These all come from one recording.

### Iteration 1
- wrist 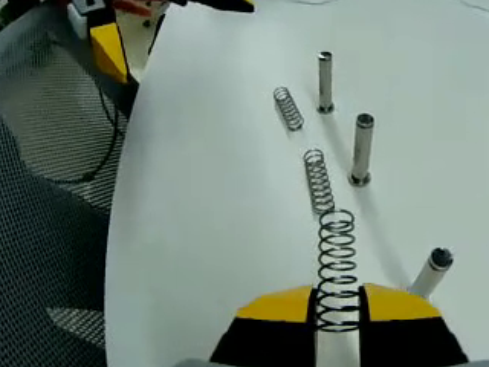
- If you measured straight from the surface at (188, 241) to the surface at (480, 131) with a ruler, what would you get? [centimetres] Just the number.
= 26.7

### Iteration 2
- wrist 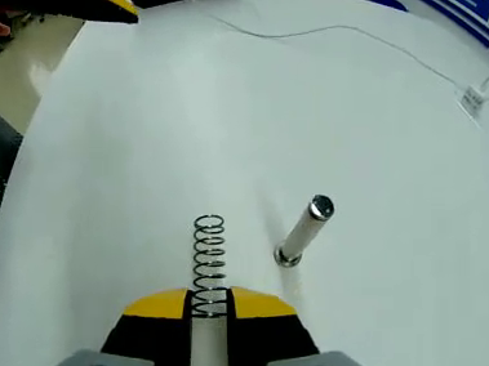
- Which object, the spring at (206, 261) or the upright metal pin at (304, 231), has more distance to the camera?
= spring
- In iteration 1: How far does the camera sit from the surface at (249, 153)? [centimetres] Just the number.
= 27.0

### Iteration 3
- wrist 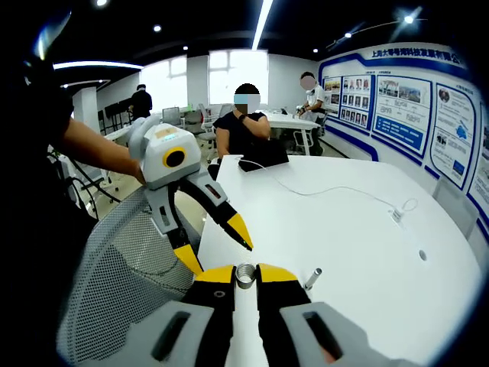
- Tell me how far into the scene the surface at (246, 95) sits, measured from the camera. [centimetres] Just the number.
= 96.6
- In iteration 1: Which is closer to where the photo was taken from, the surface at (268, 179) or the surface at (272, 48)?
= surface at (268, 179)
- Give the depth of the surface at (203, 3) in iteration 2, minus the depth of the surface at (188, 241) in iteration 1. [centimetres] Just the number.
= 19.3
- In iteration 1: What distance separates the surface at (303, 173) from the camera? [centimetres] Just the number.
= 24.6
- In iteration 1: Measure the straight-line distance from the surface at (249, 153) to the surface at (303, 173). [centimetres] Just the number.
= 5.0
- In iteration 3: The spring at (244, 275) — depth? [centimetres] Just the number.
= 11.6
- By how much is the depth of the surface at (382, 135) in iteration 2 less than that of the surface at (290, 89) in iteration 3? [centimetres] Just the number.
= 351.4
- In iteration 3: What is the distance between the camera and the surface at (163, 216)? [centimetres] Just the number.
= 16.8
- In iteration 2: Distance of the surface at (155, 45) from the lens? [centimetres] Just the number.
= 29.7
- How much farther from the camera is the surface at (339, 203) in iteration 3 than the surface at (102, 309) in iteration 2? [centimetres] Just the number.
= 31.5
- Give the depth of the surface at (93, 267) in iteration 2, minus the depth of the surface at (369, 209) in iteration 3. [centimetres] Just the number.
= -27.1
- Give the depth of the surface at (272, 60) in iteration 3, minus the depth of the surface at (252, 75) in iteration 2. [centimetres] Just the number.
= 306.5
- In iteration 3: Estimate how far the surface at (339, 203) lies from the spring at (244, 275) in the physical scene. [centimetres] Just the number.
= 43.4
